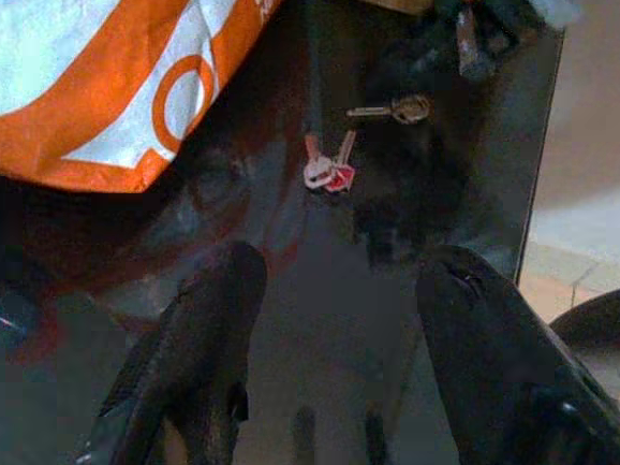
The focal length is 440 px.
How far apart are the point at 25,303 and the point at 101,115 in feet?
0.364

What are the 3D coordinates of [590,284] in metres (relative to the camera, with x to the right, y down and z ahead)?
(0.600, 0.110, 0.939)

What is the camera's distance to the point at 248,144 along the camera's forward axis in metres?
0.288

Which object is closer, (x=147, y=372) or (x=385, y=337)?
(x=147, y=372)

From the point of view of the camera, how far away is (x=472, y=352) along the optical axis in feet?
0.245

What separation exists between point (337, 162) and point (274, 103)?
70mm

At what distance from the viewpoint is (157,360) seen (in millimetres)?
62

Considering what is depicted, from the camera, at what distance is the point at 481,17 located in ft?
0.674

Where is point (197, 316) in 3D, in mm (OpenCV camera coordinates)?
(-18, 14, 70)

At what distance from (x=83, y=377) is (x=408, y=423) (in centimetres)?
15.9

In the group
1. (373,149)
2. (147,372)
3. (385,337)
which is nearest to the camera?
(147,372)

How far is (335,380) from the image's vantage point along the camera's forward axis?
21.0 centimetres

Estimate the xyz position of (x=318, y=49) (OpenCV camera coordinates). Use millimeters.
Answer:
(6, -143, 338)

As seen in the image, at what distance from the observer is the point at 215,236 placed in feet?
0.828

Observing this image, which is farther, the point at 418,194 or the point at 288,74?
the point at 288,74

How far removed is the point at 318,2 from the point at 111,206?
24.6cm

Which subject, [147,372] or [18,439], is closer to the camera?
[147,372]

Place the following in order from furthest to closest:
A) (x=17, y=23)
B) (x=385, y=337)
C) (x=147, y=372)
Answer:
(x=385, y=337)
(x=17, y=23)
(x=147, y=372)

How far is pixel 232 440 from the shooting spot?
72mm

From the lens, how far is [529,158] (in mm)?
275

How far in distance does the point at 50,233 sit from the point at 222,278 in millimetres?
222

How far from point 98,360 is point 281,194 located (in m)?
0.134

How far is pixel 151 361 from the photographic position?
6.2 centimetres
